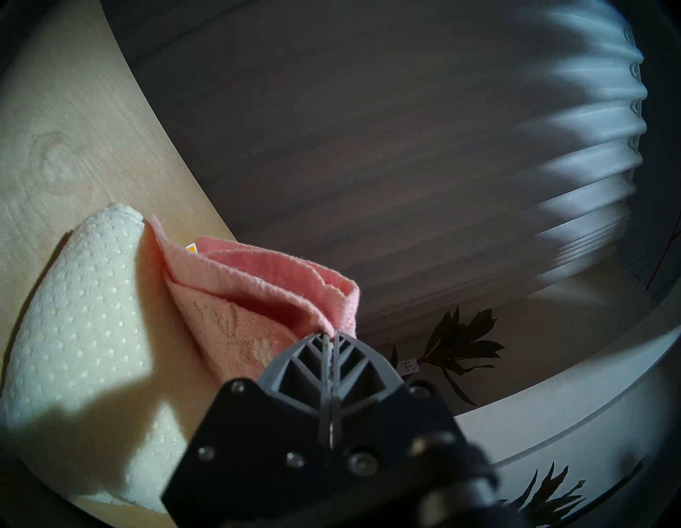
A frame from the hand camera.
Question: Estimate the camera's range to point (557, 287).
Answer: Approximately 163.6 cm

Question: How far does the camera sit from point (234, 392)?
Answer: Approximately 7.3 cm

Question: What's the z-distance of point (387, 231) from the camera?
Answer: Approximately 112.7 cm

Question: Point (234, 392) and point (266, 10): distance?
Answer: Approximately 90.9 cm

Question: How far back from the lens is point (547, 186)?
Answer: Approximately 112.5 cm

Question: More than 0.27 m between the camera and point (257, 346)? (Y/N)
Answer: N

